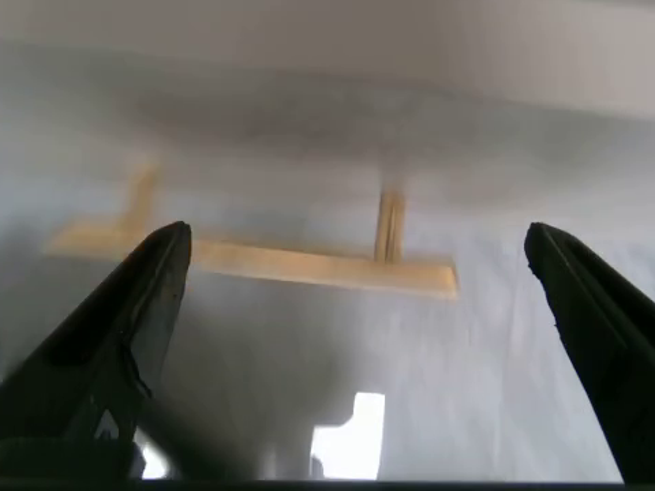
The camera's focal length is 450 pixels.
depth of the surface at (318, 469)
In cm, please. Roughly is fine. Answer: ~56 cm
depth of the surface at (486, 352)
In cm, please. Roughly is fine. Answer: ~56 cm
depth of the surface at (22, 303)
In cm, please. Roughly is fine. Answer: ~55 cm
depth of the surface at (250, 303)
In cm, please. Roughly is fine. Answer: ~56 cm
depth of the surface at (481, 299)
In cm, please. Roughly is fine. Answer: ~56 cm
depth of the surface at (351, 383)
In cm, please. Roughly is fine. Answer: ~56 cm
